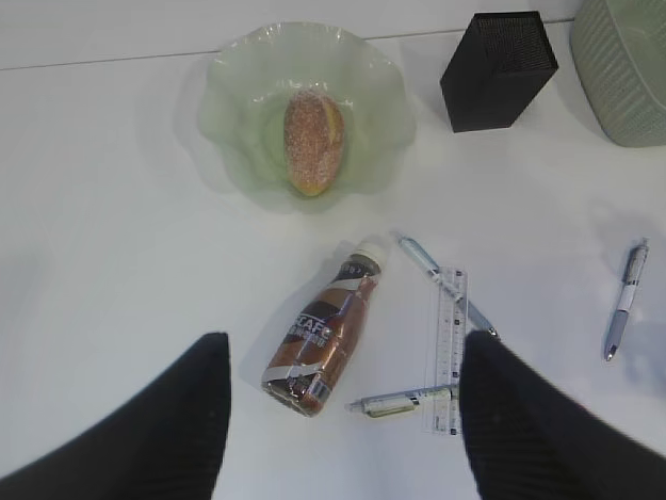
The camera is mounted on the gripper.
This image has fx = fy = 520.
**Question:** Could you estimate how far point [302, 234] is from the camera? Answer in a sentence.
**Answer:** From the viewpoint of this photo, point [302, 234] is 53.6 centimeters away.

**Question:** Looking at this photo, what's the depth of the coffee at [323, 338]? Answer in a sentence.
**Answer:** The coffee at [323, 338] lies at roughly 44.8 centimeters from the camera.

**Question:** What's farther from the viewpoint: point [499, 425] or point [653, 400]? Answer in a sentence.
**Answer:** Of point [499, 425] and point [653, 400], the more remote from the camera is point [653, 400].

